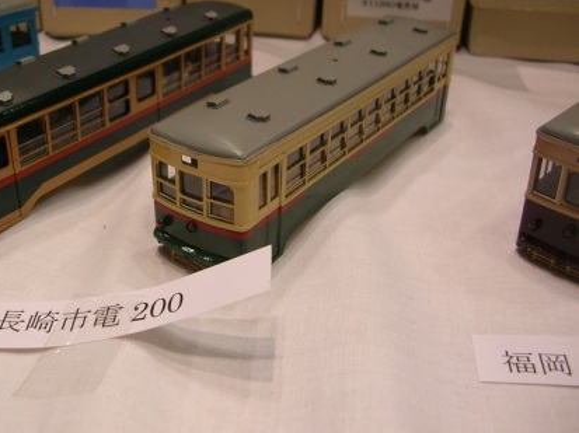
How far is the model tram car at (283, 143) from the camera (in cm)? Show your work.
Opposite edges: (155, 216), (450, 82)
Real span ≈ 9.8 cm
Span in the image = √((450 − 155)² + (216 − 82)²) = 324 px
Focal length ≈ 710 px
Depth = focal length × real span / span in the image = 710 × 9.8 / 324 = 21.5 cm
